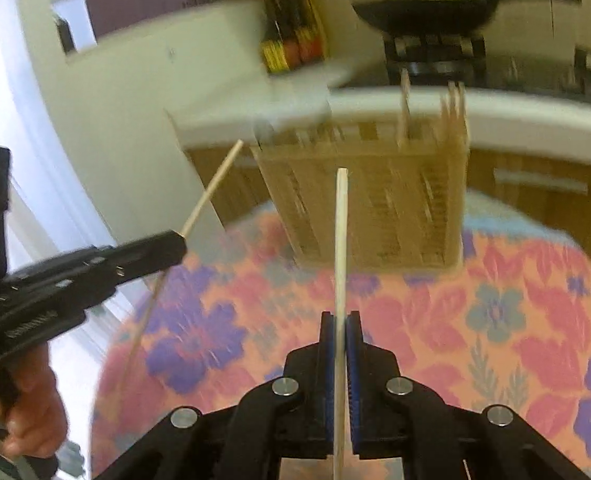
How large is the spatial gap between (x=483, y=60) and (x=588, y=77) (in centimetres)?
23.4

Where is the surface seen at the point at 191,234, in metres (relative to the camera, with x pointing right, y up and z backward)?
(-0.254, 0.014, -0.759)

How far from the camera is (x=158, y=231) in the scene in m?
0.676

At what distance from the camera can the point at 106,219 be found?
56.1cm

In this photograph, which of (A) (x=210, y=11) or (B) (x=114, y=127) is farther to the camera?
(A) (x=210, y=11)

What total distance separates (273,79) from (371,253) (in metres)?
0.666

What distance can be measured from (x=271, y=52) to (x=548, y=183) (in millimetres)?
750

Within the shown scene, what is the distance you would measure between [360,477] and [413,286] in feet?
0.613

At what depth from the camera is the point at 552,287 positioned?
0.239m

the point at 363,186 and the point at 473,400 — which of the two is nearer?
the point at 473,400

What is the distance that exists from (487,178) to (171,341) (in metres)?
0.463

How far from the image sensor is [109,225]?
568 millimetres

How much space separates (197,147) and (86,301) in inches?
24.20

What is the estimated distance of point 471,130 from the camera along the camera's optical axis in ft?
1.154

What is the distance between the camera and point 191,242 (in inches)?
29.94

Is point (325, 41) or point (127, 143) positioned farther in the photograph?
point (325, 41)

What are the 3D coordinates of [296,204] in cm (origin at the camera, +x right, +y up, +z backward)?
(0.1, 3.4, -30.8)

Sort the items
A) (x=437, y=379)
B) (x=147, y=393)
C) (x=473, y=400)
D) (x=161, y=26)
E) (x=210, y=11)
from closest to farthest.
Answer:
(x=473, y=400)
(x=437, y=379)
(x=147, y=393)
(x=161, y=26)
(x=210, y=11)

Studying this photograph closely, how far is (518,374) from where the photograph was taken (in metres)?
0.198

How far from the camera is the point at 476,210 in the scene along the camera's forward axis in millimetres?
353

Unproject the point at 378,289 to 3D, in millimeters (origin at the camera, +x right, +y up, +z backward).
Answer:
(83, -50, -312)

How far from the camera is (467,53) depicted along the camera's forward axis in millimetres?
531

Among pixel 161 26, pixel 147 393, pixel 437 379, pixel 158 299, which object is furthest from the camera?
pixel 161 26
